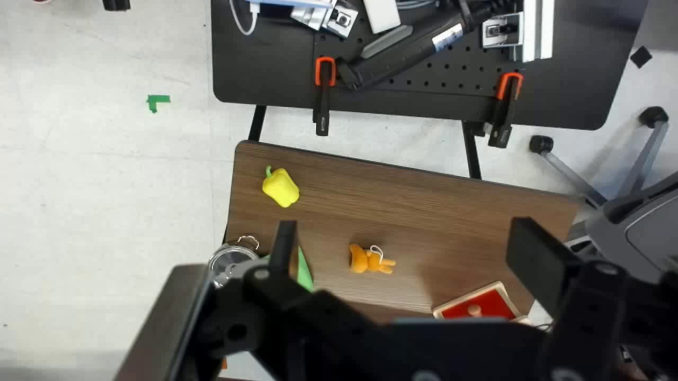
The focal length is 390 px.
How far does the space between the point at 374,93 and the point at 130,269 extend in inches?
54.69

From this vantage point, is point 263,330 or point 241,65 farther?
point 241,65

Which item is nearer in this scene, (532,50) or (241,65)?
(532,50)

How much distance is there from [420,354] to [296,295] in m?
0.039

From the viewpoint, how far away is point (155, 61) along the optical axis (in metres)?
1.240

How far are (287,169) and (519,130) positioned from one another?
0.996m

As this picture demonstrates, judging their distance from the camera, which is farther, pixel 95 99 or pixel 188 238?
pixel 188 238

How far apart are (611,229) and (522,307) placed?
0.390m

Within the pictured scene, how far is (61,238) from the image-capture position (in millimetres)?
1468

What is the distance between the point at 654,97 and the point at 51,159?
207.0 centimetres

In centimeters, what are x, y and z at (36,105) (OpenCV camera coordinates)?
(-99.1, -28.4, 126.9)

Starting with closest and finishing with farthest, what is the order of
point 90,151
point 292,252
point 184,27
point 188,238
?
point 292,252, point 184,27, point 90,151, point 188,238

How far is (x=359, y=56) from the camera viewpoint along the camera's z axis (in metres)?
0.531

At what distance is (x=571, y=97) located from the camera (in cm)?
57.6

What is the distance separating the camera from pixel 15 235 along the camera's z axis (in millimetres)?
1446

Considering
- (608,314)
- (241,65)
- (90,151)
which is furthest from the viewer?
(90,151)

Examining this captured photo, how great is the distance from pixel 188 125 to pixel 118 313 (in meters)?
0.886

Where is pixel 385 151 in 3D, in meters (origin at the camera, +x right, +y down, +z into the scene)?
(0.160, -0.146, 1.378)

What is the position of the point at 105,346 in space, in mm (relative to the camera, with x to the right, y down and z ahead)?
(-1014, 669, 1678)

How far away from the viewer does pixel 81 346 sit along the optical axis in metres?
1.670

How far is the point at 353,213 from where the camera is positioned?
2.327 feet

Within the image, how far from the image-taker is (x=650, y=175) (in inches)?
55.63

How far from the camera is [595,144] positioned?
53.98 inches
